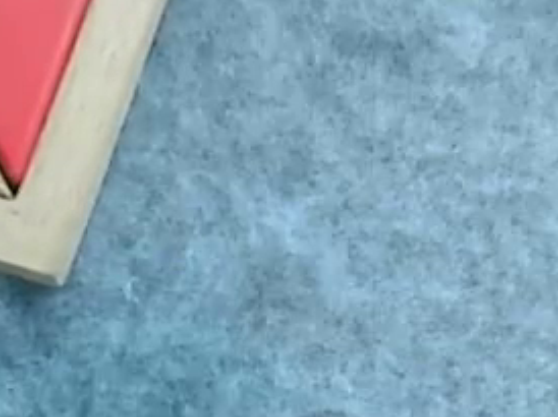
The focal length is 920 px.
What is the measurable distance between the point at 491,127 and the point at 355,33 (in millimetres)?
29

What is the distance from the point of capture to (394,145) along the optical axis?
15.6cm

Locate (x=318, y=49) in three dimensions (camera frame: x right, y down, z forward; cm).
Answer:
(0.7, -2.7, 16.0)

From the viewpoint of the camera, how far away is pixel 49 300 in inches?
5.57

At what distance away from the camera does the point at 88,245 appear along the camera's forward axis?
145 mm

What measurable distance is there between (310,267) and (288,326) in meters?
0.010

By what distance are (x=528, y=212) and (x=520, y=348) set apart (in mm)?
24

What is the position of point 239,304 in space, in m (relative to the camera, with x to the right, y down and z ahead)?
(-0.006, 0.015, 0.145)

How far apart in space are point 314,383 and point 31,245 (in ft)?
0.156

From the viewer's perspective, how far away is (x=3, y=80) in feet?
0.462

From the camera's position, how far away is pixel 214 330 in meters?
0.143

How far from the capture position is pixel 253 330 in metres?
0.144

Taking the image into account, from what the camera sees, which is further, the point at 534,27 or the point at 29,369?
the point at 534,27

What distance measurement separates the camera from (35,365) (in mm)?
138

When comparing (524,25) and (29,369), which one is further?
(524,25)

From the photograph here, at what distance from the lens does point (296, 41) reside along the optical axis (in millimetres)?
160

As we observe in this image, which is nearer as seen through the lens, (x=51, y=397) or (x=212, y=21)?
(x=51, y=397)

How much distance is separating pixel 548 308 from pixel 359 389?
0.035 metres

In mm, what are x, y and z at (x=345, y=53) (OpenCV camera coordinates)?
(11, -26, 161)

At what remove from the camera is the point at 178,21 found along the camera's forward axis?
0.159m
